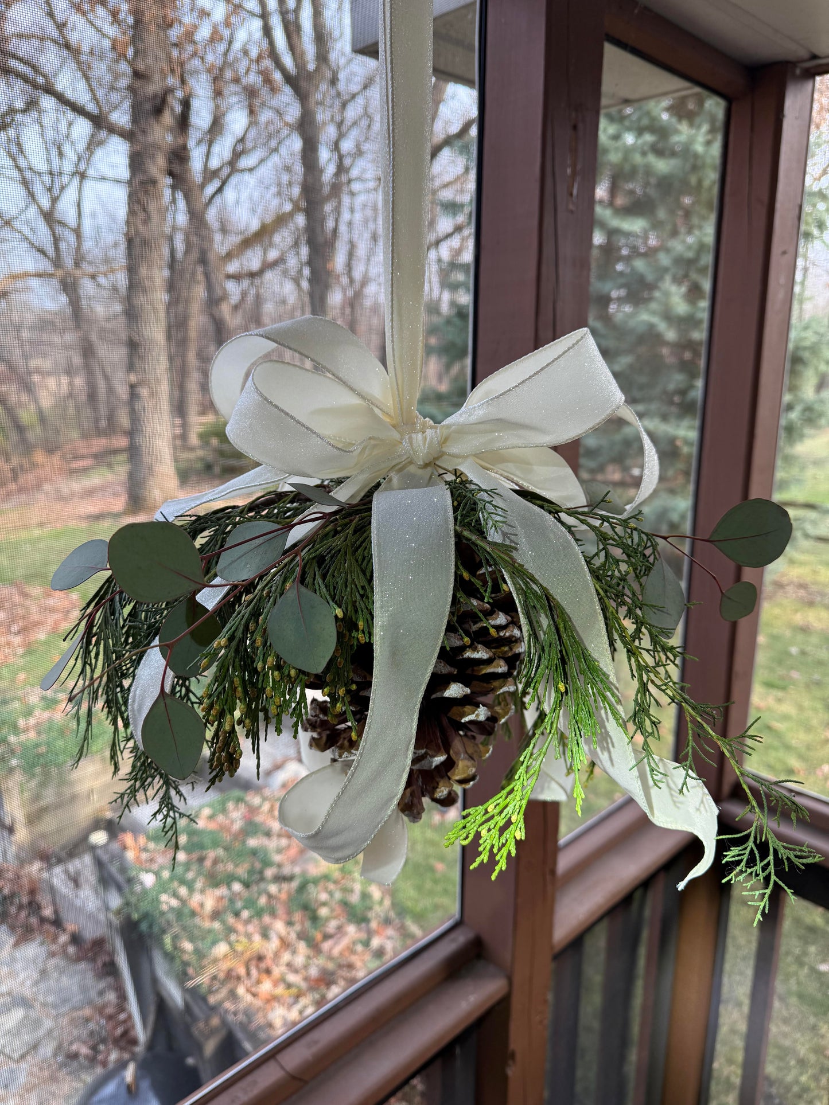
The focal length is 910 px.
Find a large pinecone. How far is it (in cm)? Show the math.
Location: (444, 701)
Edge pixels: (398, 804), (515, 605)
Span in the image = sqrt((515 - 398)**2 + (804 - 605)**2) = 231 px
True span ~ 12.6 cm
Distance from the camera = focal length * true span / span in the image = 910 * 12.6 / 231 = 49.6 cm
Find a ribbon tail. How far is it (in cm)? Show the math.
Location: (591, 630)
Edge pixels: (472, 461), (704, 869)
Span in the image = sqrt((704 - 472)**2 + (869 - 461)**2) = 469 px
True span ~ 24.5 cm
Distance from the camera = focal length * true span / span in the image = 910 * 24.5 / 469 = 47.5 cm
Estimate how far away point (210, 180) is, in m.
0.656
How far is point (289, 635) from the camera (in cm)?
41.5
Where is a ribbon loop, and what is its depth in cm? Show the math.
Location: (392, 684)
Edge pixels: (339, 860), (439, 482)
Span in the image = sqrt((439 - 339)**2 + (860 - 482)**2) = 391 px
True span ~ 18.5 cm
Distance from the camera = focal length * true span / span in the image = 910 * 18.5 / 391 = 43.1 cm
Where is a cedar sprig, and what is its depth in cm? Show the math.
Location: (664, 685)
Edge pixels: (535, 496), (787, 891)
Span in the image = sqrt((787 - 535)**2 + (891 - 496)**2) = 469 px
True span ~ 26.5 cm
Distance from the camera = focal length * true span / span in the image = 910 * 26.5 / 469 = 51.4 cm
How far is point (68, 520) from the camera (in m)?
0.631
